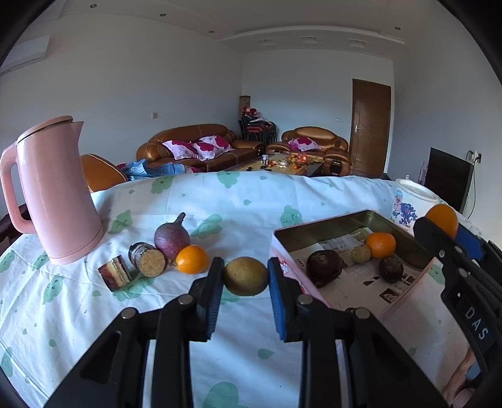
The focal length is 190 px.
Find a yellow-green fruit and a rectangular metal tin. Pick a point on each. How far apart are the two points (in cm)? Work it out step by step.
Yellow-green fruit: at (245, 276), depth ≈ 10.1 cm
Rectangular metal tin: at (329, 224), depth ≈ 25.8 cm
Difference in the image plane ≈ 12.3 cm
Depth difference = 25.8 - 10.1 = 15.7 cm
Total distance = sqrt(difference in the image plane^2 + depth difference^2) = sqrt(12.3^2 + 15.7^2) = 19.9 cm
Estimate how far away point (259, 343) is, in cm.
14.4
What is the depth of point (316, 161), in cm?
224.1
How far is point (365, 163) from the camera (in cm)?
354.8
